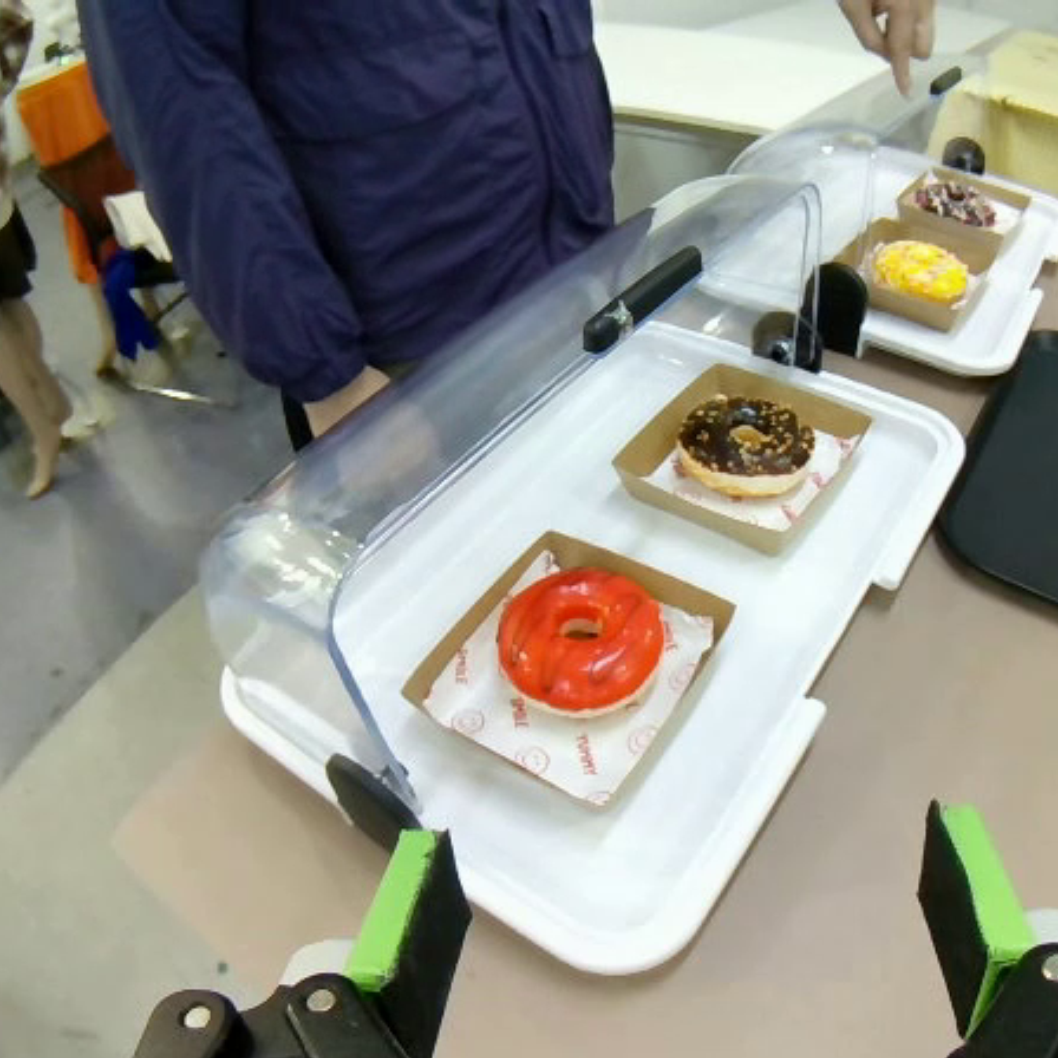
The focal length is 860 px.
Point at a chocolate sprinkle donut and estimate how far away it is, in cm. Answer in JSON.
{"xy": [733, 435], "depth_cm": 57.8}
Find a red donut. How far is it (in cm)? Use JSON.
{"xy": [582, 636], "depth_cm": 46.8}
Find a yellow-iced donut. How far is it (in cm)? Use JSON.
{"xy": [922, 270], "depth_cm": 72.6}
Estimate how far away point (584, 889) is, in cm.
40.0
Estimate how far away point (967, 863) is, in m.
0.115
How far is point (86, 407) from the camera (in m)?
2.216
